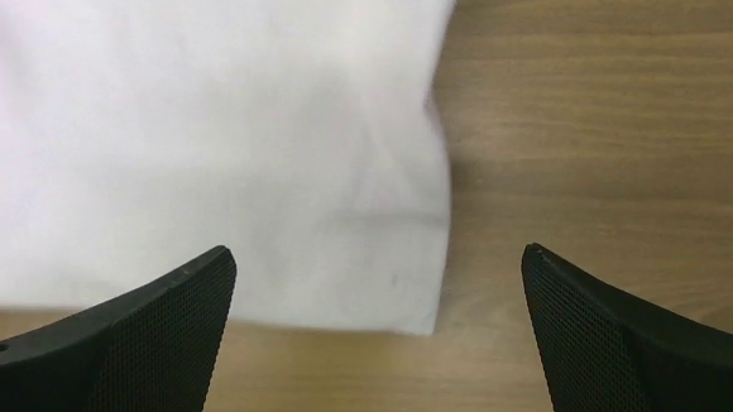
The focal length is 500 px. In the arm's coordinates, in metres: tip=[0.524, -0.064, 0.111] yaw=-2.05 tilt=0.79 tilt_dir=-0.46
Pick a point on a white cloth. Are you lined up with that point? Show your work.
White cloth: pixel (212, 54)
Going straight down, the gripper lands at: (384, 221)
Error right in the image ≈ -0.075 m
Error up in the image ≈ 0.074 m
Image right, in the arm's axes = (cos(yaw), sin(yaw)) = (cos(-2.05), sin(-2.05)) = (-0.461, -0.887)
Image up, in the arm's axes = (-sin(yaw), cos(yaw)) = (0.887, -0.461)
Move = error right · image right + error up · image up = -0.075 · (-0.461, -0.887) + 0.074 · (0.887, -0.461) = (0.100, 0.032) m
New position = tip + move = (0.524, -0.064) + (0.100, 0.032) = (0.624, -0.032) m
Distance to move = √(0.100² + 0.032²) = 0.105 m
Lined up (within 0.02 m)? 0.105 ≥ 0.02, so no
